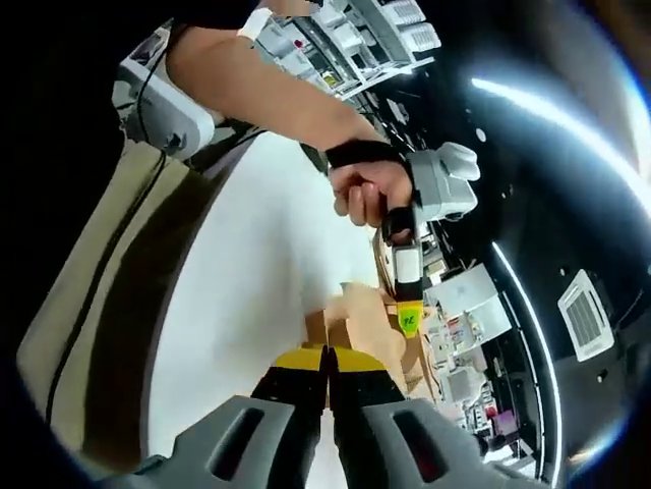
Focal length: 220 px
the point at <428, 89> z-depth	9.2ft
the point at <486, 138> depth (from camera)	7.2ft
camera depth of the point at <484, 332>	9.4ft
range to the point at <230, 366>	0.4ft
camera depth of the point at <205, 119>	1.0ft
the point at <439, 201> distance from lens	0.6ft
